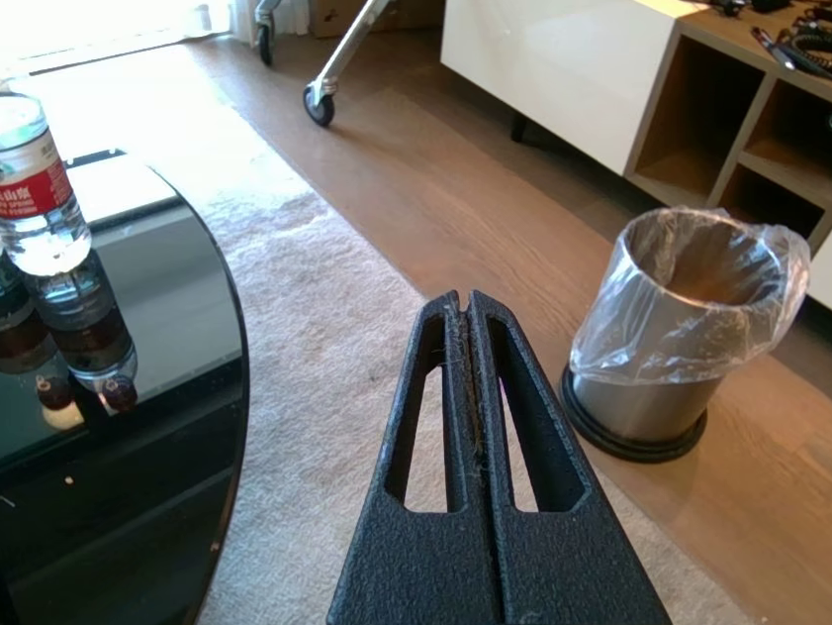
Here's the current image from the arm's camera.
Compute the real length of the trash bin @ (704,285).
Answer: End to end, the trash bin @ (704,285) spans about 35.8 cm.
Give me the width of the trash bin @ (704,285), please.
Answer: To fit around the trash bin @ (704,285), the fingers should spread 18.2 cm.
